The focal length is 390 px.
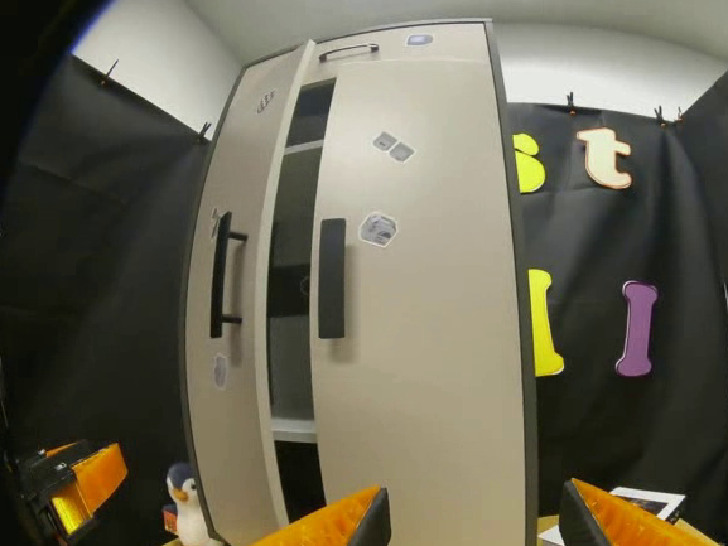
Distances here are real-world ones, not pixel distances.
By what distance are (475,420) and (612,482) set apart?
75.7 centimetres

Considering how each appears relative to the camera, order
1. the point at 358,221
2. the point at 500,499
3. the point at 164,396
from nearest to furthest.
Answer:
1. the point at 500,499
2. the point at 358,221
3. the point at 164,396

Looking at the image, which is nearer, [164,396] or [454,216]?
[454,216]

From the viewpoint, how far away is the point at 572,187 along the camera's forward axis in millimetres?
906

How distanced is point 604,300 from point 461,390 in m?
0.671

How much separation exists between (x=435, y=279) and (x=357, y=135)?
258 mm

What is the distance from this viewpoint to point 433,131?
0.479 meters

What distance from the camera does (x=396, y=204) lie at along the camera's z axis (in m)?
0.448

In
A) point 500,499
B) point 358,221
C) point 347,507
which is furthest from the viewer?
point 358,221

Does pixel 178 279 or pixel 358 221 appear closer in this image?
pixel 358 221

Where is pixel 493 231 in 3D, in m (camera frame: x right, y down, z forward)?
(0.145, -0.058, 0.422)

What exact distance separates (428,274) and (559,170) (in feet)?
2.472

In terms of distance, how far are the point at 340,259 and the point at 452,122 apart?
0.267 m

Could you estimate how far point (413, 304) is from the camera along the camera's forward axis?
0.410 metres

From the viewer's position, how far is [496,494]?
0.329m

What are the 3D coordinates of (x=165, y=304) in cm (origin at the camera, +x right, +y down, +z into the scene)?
(-47.4, 4.6, 79.2)

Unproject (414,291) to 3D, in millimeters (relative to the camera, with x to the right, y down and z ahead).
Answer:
(55, 24, 414)

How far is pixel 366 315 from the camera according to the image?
414 mm

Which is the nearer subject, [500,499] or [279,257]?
[500,499]

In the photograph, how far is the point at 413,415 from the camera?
1.228 ft

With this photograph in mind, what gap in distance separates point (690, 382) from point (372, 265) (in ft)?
3.107

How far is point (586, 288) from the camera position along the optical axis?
2.738 feet

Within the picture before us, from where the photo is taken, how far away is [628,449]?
710 millimetres
